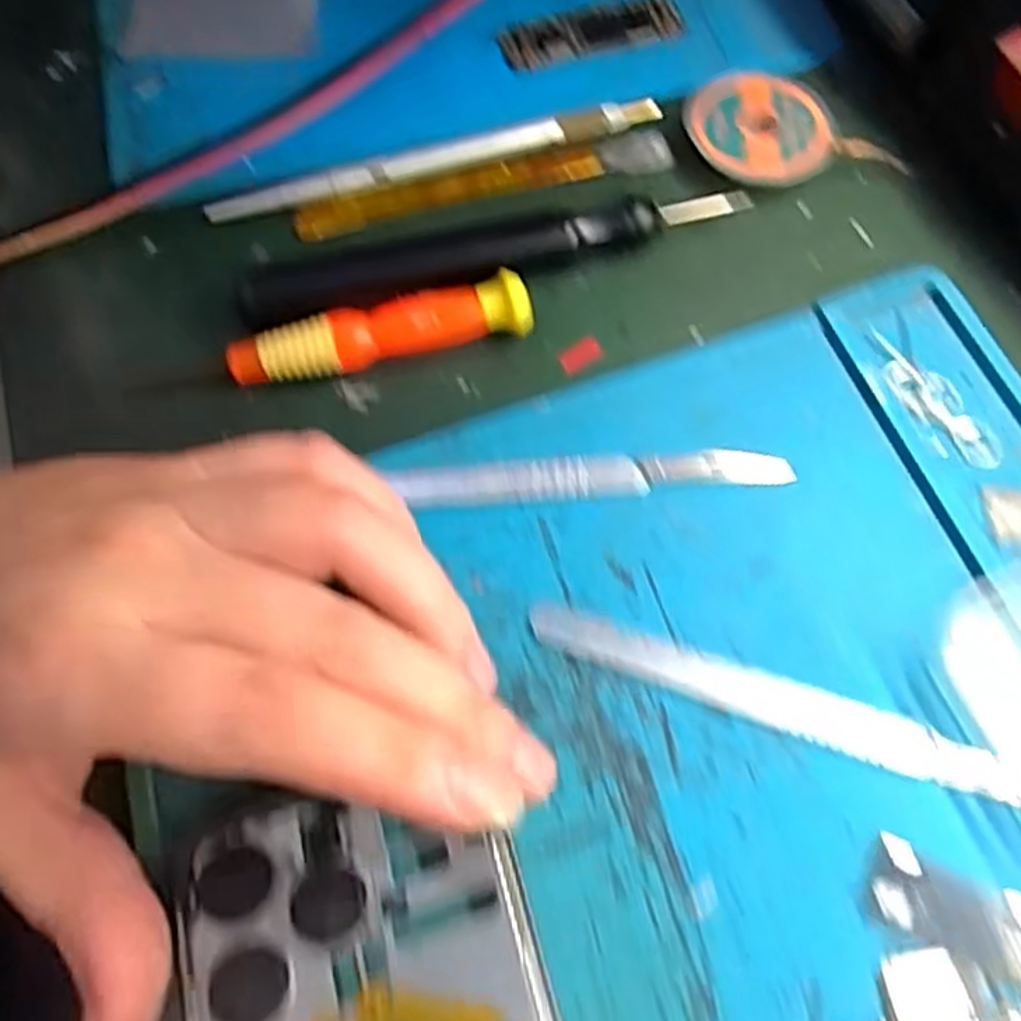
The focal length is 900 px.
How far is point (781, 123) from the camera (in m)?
0.278
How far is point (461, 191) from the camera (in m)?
0.281
